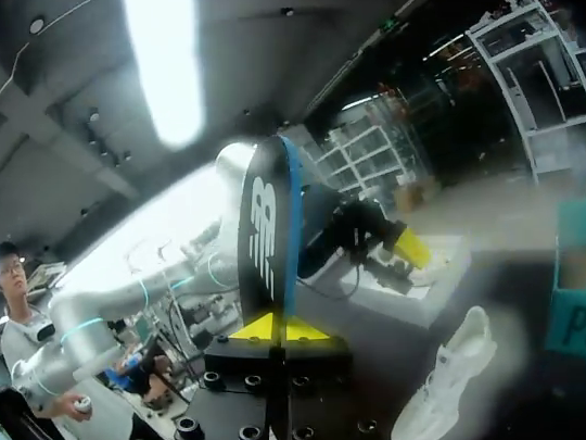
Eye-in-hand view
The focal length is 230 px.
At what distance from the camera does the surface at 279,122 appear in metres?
About 5.00 m

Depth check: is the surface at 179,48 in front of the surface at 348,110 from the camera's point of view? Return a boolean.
True

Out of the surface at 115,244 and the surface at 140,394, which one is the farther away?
The surface at 115,244

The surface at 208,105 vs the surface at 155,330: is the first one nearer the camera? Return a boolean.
False

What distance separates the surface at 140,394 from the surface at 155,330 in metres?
About 0.88 m

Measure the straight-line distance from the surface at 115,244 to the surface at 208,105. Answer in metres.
About 3.25 m

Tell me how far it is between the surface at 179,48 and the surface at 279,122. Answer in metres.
About 4.23 m

